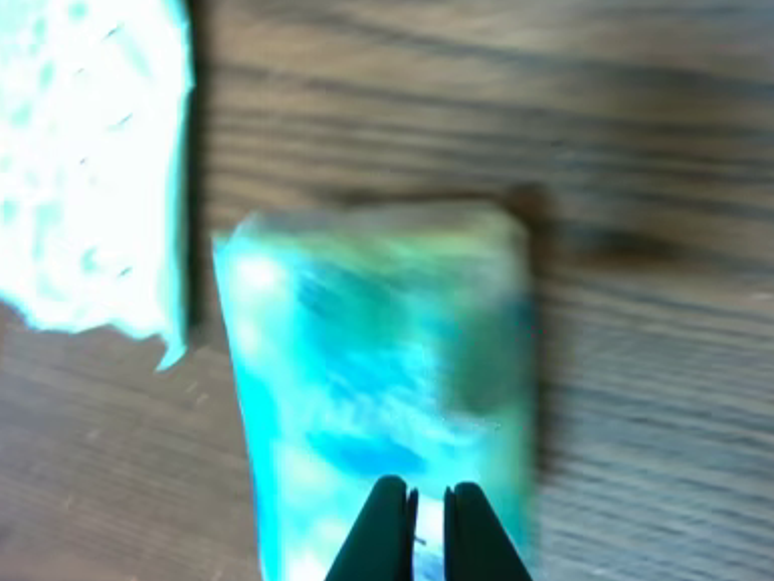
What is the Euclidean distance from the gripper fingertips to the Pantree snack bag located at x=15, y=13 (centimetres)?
It measures 12.6 centimetres.

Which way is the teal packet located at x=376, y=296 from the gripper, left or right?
Easy: left.

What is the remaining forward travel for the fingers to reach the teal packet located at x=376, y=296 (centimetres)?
Close to 3.6 centimetres.

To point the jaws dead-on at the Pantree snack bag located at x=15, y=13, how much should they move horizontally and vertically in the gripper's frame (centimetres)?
Move the gripper 8.6 centimetres to the left and 6.5 centimetres up.

